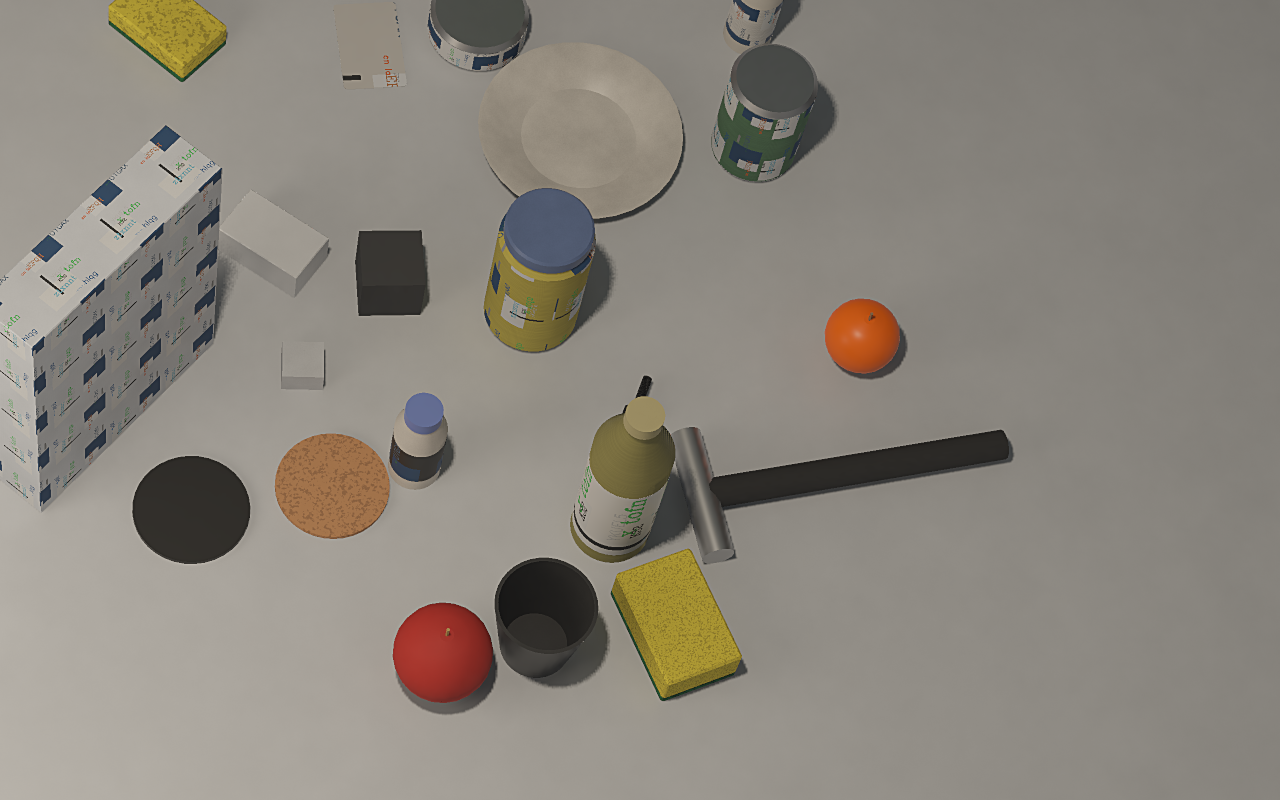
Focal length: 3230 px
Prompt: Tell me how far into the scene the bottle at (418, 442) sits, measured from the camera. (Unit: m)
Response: 2.52 metres.

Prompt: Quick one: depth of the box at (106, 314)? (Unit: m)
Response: I'd say 2.37 metres.

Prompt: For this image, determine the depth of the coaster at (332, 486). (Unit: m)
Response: 2.57 metres or so.

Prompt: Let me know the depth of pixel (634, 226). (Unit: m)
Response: Approximately 2.73 metres.

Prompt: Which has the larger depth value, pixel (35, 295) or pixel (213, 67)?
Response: My answer is pixel (213, 67).

